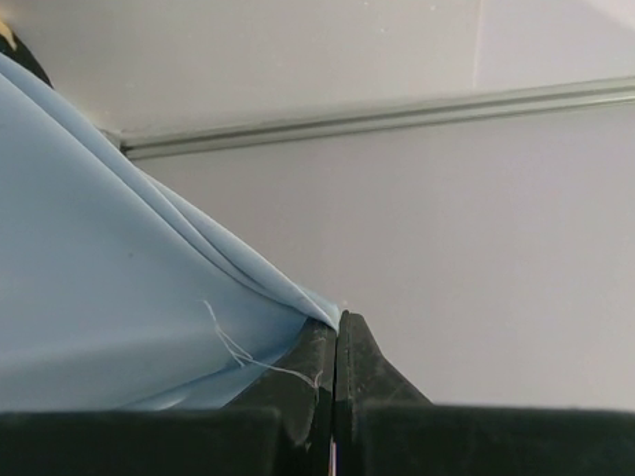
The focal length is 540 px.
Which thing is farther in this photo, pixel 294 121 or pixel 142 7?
pixel 294 121

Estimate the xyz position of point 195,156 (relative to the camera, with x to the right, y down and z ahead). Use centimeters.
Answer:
(-20.6, -13.8, 93.2)

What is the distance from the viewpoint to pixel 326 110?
0.839 meters

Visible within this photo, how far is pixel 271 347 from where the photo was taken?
0.139 m

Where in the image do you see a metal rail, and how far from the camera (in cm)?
(452, 106), 82.1 cm

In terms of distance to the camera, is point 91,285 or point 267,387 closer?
point 267,387

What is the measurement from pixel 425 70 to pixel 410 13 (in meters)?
0.142

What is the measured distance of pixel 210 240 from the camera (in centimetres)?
13.6

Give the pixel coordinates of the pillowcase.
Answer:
[40,310]

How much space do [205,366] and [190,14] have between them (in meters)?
0.525

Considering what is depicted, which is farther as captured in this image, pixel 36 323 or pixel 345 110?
pixel 345 110

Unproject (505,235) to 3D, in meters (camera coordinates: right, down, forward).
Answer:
(0.282, -0.003, 0.797)

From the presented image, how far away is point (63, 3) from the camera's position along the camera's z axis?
1.817 ft

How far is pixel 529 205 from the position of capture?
0.795 metres

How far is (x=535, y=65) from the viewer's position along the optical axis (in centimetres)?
71.7

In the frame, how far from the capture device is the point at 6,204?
139 mm

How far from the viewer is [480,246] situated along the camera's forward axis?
31.64 inches

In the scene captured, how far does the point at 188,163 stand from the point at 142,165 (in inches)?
3.44

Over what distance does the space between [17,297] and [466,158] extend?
0.765 metres
